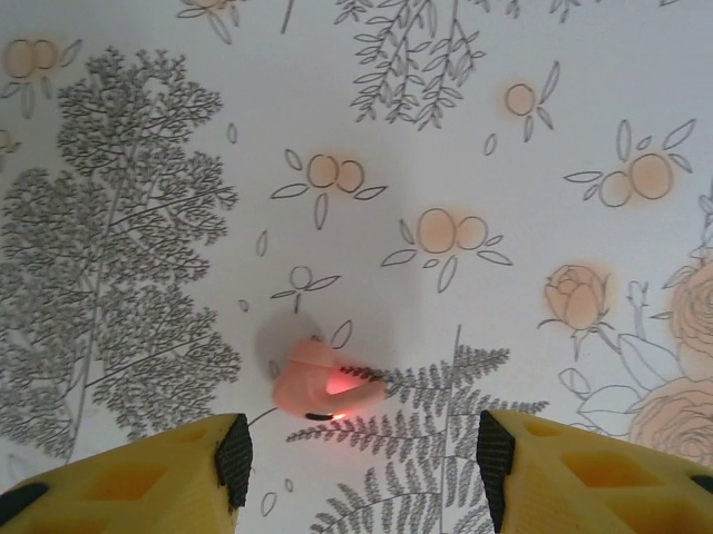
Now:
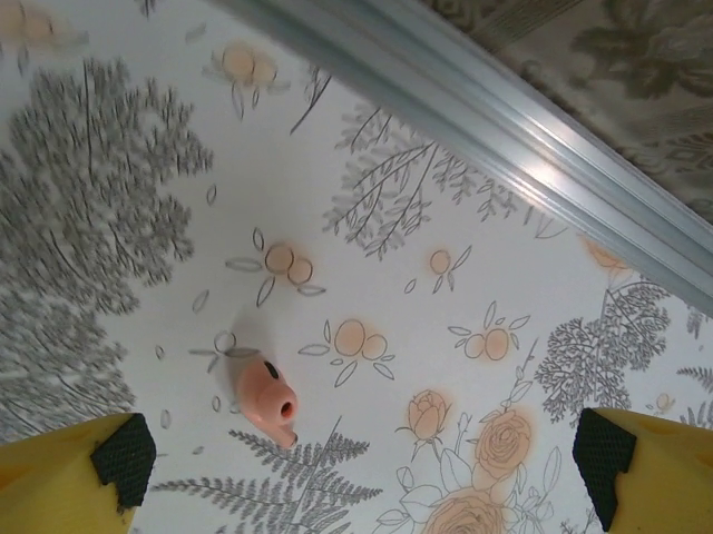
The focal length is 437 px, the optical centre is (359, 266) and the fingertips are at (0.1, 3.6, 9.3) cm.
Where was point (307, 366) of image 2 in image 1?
[397, 278]
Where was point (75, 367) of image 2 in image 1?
[181, 339]
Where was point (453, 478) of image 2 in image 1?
[650, 371]
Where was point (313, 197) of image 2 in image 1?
[333, 90]
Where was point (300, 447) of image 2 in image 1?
[423, 371]
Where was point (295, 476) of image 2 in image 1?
[430, 404]
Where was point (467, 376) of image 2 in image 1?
[619, 233]
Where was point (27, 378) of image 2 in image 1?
[149, 358]
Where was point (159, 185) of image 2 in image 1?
[184, 144]
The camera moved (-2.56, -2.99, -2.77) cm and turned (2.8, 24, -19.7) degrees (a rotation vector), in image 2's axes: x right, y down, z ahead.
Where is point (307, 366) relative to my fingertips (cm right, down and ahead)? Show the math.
Match in image 1: (397, 278)
Lens distortion: small
Corrected for the turn = (397, 278) rotated by (-2.8, -24, 19.7) degrees = (201, 281)
Parallax in x = 201 - 307 = -106 px
Pixels from centre = 201 - 359 = -158 px
Depth = (focal length * move right - pixels from centre * move ahead) / parallax = (437 * (-2.56) - (-158) * (-2.77)) / (-106) = (-1118.72 - 437.66) / (-106) = -1556.38 / (-106) = 14.7 cm
Right of the camera = (x - centre x) * depth / focal length = (307 - 359) * 14.7 / 437 = -1.7 cm
Down from the camera = (y - centre y) * depth / focal length = (366 - 266) * 14.7 / 437 = 3.4 cm
From the fingertips = (right, down, depth) - fingertips = (-1.7, 3.4, 14.7) - (0.1, 3.6, 9.3) = (-1.8, -0.2, 5.4) cm
Between the fingers? no
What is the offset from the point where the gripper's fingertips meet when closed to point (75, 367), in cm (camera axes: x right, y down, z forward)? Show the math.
Match in image 1: (181, 339)
Lens distortion: small
Corrected for the turn = (181, 339) rotated by (-2.8, -24, 19.7) degrees = (-122, 264)
Parallax in x = -122 - 75 = -197 px
Pixels from centre = -122 - 359 = -481 px
Depth = (focal length * move right - pixels from centre * move ahead) / parallax = (437 * (-2.56) - (-481) * (-2.77)) / (-197) = (-1118.72 - 1332.37) / (-197) = -2451.09 / (-197) = 12.4 cm
Right of the camera = (x - centre x) * depth / focal length = (75 - 359) * 12.4 / 437 = -8.1 cm
Down from the camera = (y - centre y) * depth / focal length = (367 - 266) * 12.4 / 437 = 2.9 cm
From the fingertips = (right, down, depth) - fingertips = (-8.1, 2.9, 12.4) - (0.1, 3.6, 9.3) = (-8.2, -0.7, 3.1) cm
Between the fingers? no
